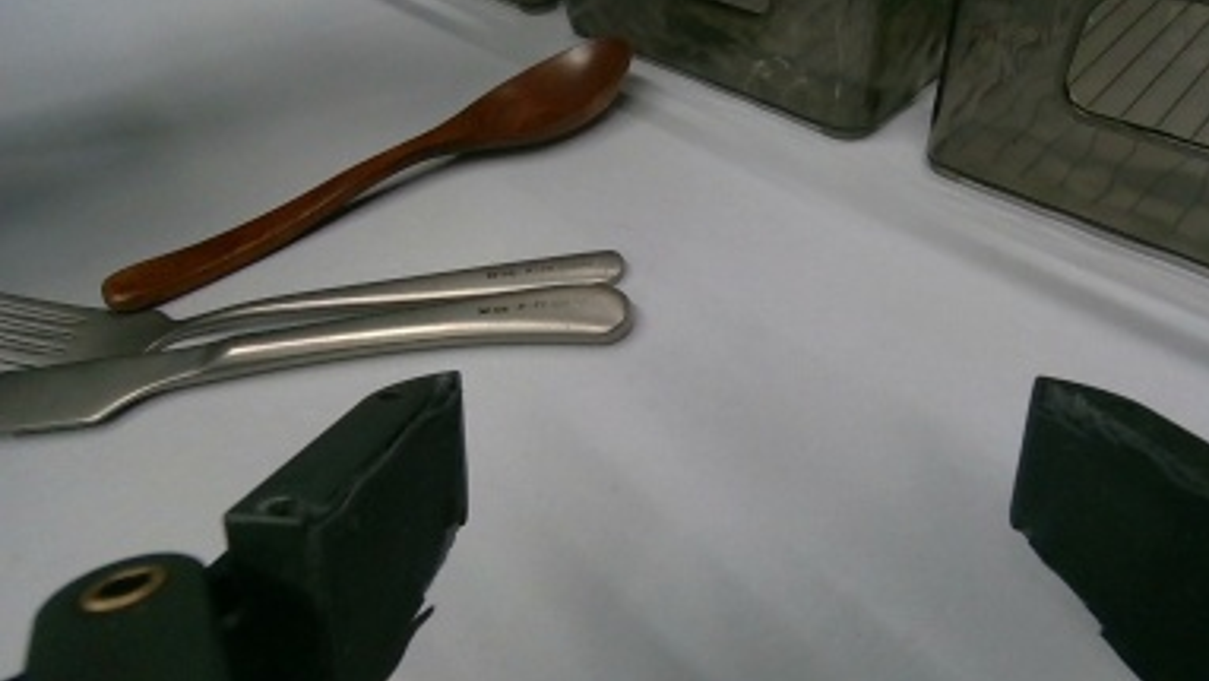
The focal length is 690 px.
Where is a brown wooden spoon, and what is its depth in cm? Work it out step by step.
Pixel: (555, 96)
Endpoints: (127, 309), (629, 60)
Size in the image = sqrt((629 - 127)^2 + (309 - 60)^2) = 560 px
Physical size ≈ 17.4 cm
Depth = focal length * physical size / size in the image = 690 * 17.4 / 560 = 21.4 cm
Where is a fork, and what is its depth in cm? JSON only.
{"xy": [52, 330], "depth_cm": 19.6}
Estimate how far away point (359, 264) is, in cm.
21.0
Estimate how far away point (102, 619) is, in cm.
5.4
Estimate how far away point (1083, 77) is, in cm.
23.2
